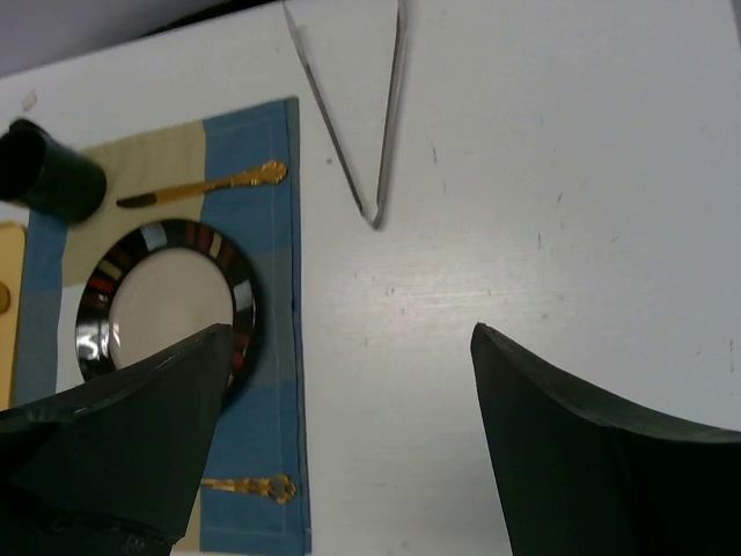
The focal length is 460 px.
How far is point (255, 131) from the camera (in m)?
0.513
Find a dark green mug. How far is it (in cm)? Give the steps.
Position in the image: (50, 178)
Edge pixels: (38, 210), (59, 145)
Apparent span = √((59 − 38)² + (210 − 145)²) = 68 px
Real span ≈ 7.8 cm
Depth = focal length × real span ÷ apparent span = 460 × 7.8 ÷ 68 = 52.8 cm
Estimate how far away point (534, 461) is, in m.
0.095
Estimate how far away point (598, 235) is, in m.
0.397
